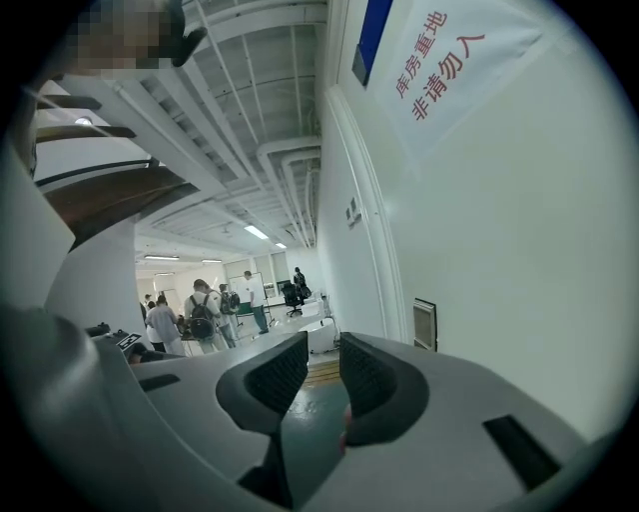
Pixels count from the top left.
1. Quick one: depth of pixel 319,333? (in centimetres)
Approximately 249.9 cm
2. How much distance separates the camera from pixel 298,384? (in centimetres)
Approximately 8.5 cm
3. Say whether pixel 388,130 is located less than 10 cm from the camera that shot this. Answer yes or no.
No
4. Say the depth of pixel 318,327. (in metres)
Approximately 2.588 m
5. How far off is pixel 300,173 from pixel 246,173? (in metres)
Approximately 0.596 m
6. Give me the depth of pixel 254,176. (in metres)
Approximately 1.297 m
